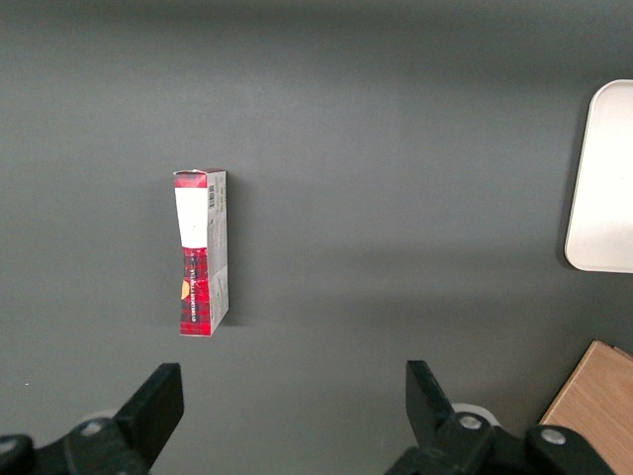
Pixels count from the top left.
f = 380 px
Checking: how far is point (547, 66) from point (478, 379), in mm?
approx. 458 mm

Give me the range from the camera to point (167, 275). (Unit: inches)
approx. 22.0 in

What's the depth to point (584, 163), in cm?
approx. 52.5 cm

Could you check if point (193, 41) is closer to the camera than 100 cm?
yep

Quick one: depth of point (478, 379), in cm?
approx. 59.7 cm

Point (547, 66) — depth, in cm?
approx. 50.2 cm

